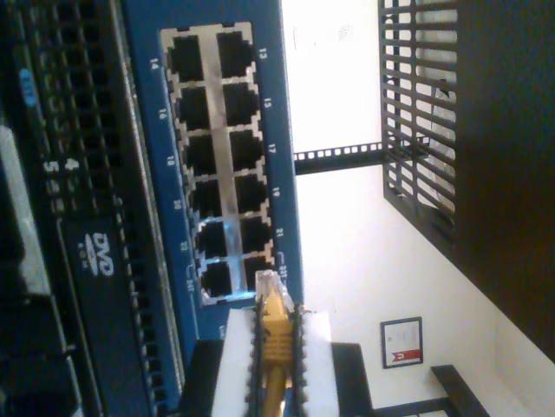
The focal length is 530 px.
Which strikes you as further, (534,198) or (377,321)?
(377,321)

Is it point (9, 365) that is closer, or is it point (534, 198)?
point (9, 365)

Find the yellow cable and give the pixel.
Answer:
(275, 347)

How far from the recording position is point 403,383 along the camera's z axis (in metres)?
3.013

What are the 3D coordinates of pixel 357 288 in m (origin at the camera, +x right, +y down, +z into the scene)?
(0.382, 0.425, 2.736)

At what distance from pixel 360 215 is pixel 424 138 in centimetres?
212.5

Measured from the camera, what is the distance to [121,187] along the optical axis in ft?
0.496

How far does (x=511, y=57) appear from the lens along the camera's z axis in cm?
31.1

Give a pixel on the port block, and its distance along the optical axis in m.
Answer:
[218,164], 0.164 m

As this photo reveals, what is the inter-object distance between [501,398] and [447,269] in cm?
83.3

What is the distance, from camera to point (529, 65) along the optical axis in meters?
0.294

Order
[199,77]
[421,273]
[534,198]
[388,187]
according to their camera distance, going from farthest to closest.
[421,273], [388,187], [534,198], [199,77]

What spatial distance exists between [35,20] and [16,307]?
81mm

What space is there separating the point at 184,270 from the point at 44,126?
0.199ft

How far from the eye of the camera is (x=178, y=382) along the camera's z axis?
6.85 inches

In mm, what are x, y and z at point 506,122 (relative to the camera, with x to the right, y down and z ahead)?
(136, -51, 325)

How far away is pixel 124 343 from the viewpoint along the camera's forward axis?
0.545 feet

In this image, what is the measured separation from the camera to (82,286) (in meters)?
0.158

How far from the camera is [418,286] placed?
9.064 feet

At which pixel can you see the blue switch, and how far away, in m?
(147,105), 0.154 m
